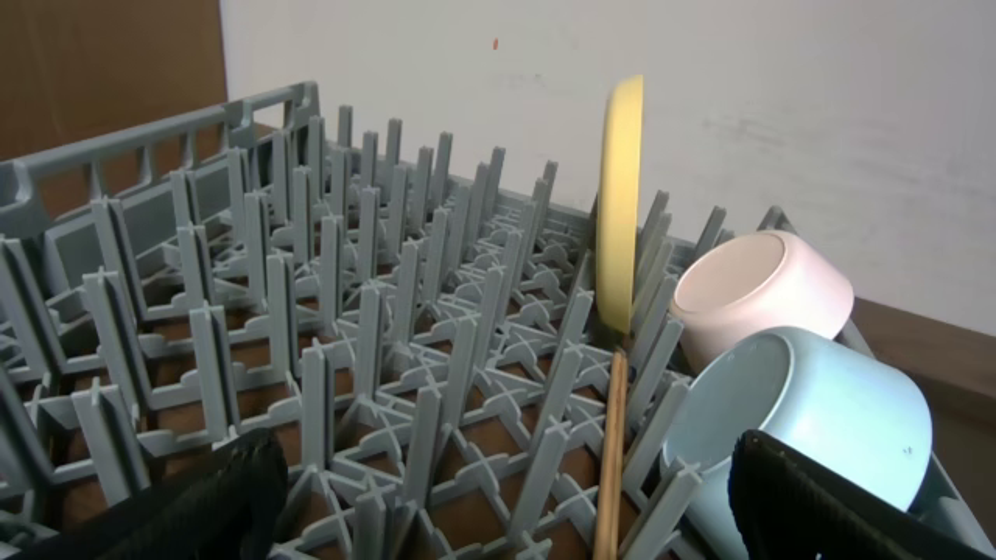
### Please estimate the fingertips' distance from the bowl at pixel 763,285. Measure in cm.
26.8 cm

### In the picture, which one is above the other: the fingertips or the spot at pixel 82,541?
the fingertips

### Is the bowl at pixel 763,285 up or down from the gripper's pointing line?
down

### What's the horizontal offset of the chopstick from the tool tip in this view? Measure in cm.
right by 5.1 cm

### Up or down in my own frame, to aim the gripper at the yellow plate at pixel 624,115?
up

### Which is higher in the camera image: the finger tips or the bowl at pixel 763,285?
the bowl at pixel 763,285

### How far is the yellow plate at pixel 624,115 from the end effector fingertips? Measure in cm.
24.3 cm

